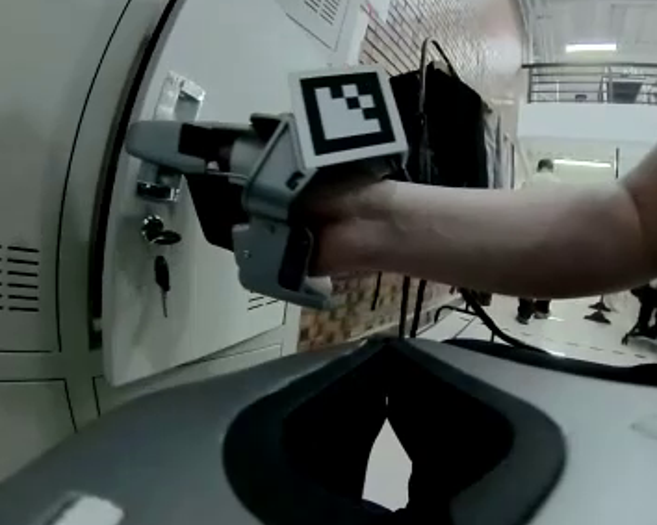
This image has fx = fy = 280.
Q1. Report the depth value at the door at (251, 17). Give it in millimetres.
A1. The camera is 291mm from the door at (251, 17).

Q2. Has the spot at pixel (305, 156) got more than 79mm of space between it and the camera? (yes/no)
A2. yes

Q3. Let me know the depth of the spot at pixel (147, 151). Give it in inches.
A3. That's 7.1in.

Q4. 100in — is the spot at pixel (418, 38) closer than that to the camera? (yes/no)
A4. yes

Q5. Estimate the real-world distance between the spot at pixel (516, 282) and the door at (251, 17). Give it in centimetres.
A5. Somewhere around 43.5cm.

